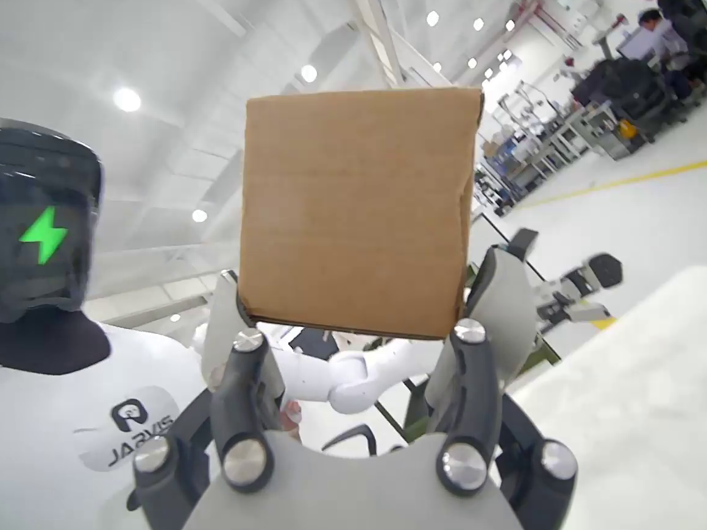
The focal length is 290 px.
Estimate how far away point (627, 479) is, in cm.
31.7
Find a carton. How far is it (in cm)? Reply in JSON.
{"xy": [357, 208], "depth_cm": 9.3}
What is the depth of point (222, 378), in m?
0.08
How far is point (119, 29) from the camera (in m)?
2.97
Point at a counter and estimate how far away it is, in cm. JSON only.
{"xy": [656, 416], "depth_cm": 34.7}
